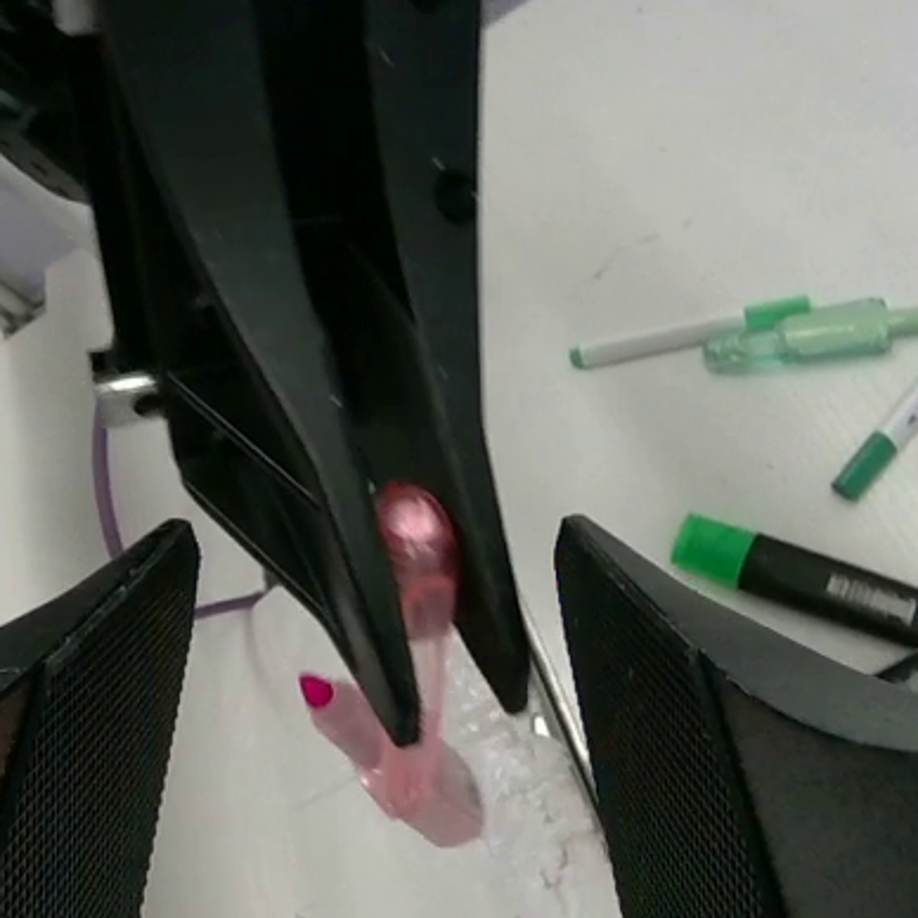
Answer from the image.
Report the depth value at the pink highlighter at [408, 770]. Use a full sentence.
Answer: The pink highlighter at [408, 770] is at a depth of 6.9 inches.
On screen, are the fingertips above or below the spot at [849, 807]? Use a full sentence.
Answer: The fingertips appear above the spot at [849, 807] in the picture.
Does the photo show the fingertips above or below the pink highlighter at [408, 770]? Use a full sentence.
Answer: In the photo, the fingertips are above the pink highlighter at [408, 770].
